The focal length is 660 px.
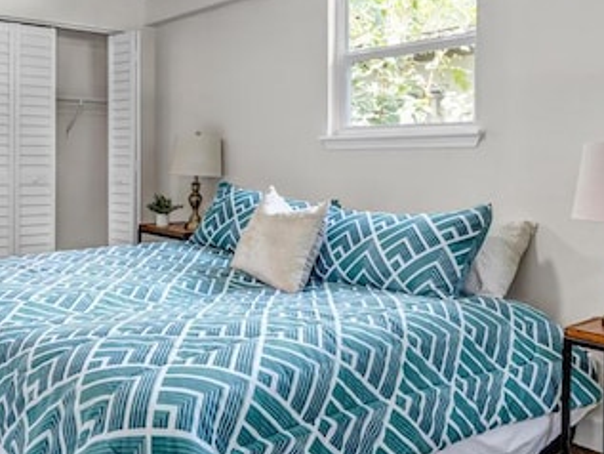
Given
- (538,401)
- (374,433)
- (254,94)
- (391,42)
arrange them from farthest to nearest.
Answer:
(254,94) → (391,42) → (538,401) → (374,433)

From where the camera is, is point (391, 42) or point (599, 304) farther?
point (391, 42)

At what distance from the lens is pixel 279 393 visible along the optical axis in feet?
5.45

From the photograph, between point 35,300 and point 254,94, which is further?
point 254,94

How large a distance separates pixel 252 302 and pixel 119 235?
107 inches

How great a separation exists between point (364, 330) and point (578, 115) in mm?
1360

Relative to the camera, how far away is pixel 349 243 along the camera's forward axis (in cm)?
282

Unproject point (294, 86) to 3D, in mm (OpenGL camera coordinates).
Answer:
(-50, 822, -3863)

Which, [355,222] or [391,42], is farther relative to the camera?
[391,42]

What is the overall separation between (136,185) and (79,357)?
125 inches

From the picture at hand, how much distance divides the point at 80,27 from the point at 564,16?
10.6 ft

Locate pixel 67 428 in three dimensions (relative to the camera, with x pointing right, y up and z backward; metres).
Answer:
(-0.54, -0.46, -1.49)

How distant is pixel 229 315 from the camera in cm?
208

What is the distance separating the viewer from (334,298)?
2.46m

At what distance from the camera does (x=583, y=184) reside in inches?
93.2

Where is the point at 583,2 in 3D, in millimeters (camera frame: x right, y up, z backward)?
(1078, 876, -2707)

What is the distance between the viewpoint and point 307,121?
381 cm

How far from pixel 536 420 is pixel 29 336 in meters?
1.72

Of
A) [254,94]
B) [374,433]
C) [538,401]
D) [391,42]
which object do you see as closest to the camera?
[374,433]

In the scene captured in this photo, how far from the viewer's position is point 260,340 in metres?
1.81

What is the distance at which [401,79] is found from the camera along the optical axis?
135 inches

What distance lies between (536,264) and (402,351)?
3.56 feet

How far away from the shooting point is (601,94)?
8.82ft
